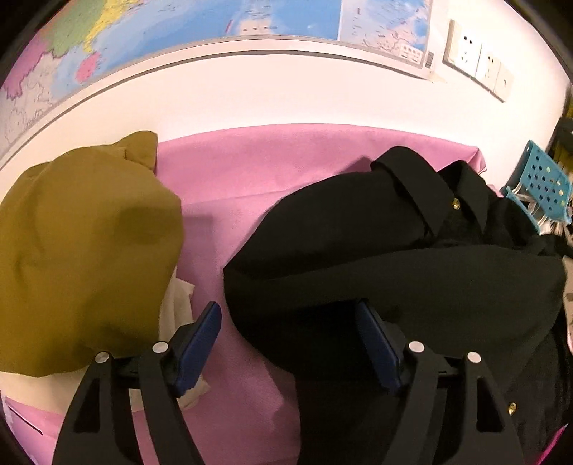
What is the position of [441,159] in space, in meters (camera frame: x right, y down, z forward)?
(0.258, -0.145, 0.283)

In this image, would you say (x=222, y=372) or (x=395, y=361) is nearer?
(x=395, y=361)

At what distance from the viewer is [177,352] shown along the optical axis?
0.218ft

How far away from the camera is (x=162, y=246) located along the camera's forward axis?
0.11 metres

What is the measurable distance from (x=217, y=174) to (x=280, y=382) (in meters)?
0.20

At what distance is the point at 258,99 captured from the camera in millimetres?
189

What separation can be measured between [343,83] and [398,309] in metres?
0.23

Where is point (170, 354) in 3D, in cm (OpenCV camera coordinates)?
(-4.1, 3.9, 6.4)

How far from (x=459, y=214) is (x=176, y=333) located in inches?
9.98

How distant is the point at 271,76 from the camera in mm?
170

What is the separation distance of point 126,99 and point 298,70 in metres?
0.18

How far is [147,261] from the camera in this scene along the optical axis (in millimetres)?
94

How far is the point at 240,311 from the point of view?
12.8cm

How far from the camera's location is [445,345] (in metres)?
0.10

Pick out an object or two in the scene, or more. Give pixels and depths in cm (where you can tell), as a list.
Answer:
- pink cloth (251, 172): 23.0 cm
- black coat (376, 250)
- mustard garment (82, 243)

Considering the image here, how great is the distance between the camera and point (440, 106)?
8.52 inches

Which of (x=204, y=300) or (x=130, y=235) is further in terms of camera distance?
(x=204, y=300)

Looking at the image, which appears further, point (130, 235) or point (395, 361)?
point (130, 235)
